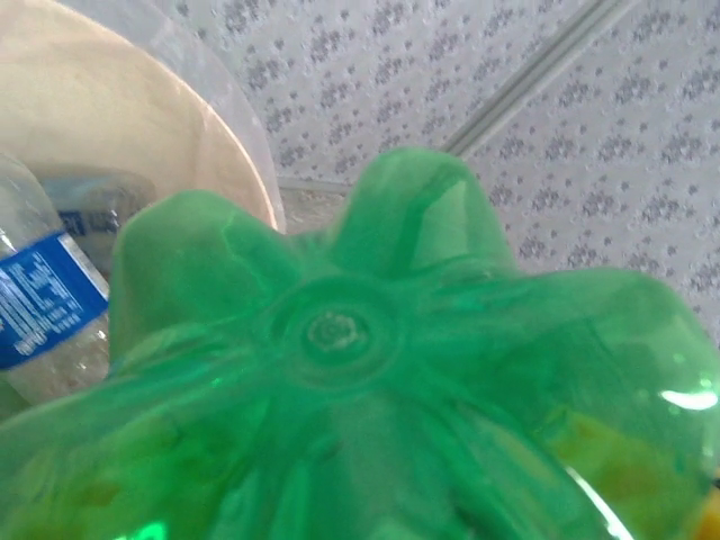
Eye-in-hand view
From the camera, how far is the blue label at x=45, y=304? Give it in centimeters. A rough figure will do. approximately 18 cm
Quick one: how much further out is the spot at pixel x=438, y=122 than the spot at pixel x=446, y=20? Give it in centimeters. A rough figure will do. approximately 20 cm
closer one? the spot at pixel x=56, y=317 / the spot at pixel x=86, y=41 the spot at pixel x=56, y=317
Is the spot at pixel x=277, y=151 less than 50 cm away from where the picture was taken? no
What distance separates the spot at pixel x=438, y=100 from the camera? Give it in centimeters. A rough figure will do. approximately 74 cm
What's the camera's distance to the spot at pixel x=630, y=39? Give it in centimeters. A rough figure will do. approximately 65 cm
